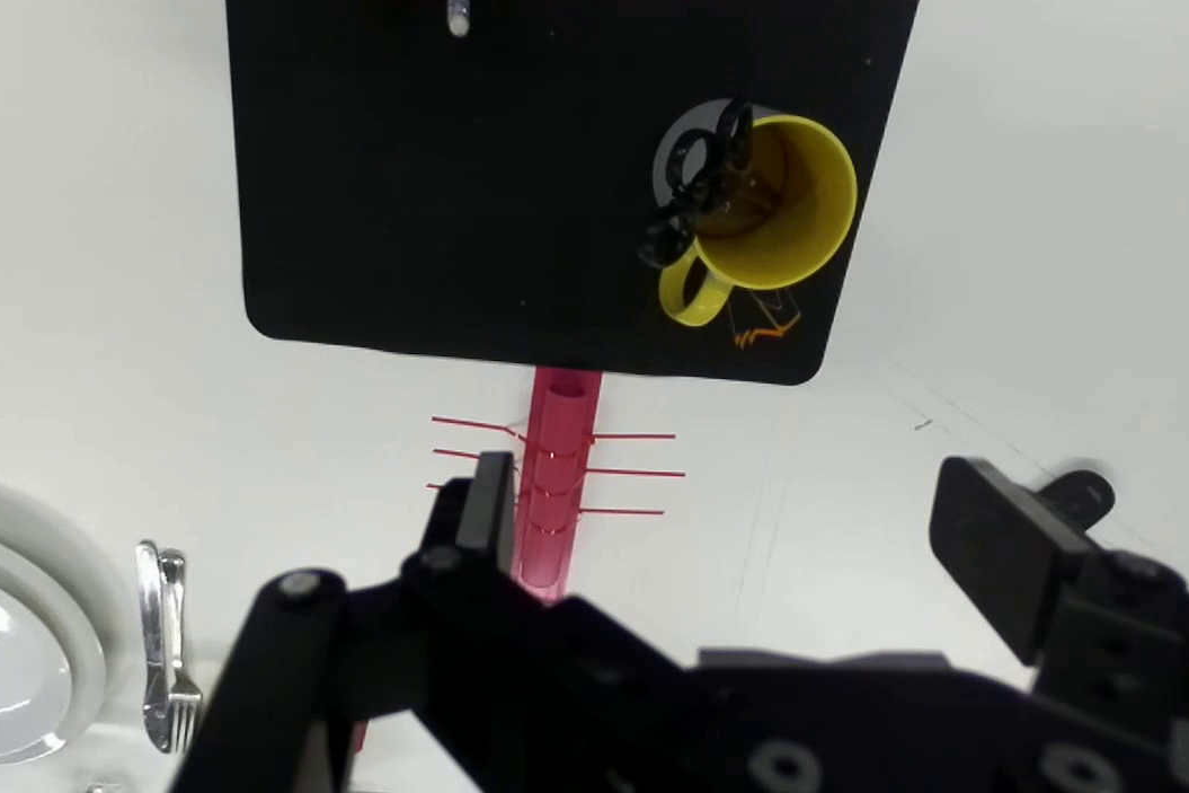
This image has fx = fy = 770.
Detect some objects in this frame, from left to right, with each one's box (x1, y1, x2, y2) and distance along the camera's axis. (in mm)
1. silver knife: [135, 540, 170, 752]; 608 mm
2. silver fork: [159, 549, 203, 754]; 608 mm
3. black scissors: [638, 99, 754, 268]; 338 mm
4. yellow mug: [659, 114, 858, 327]; 409 mm
5. black plastic object: [1037, 469, 1116, 532]; 552 mm

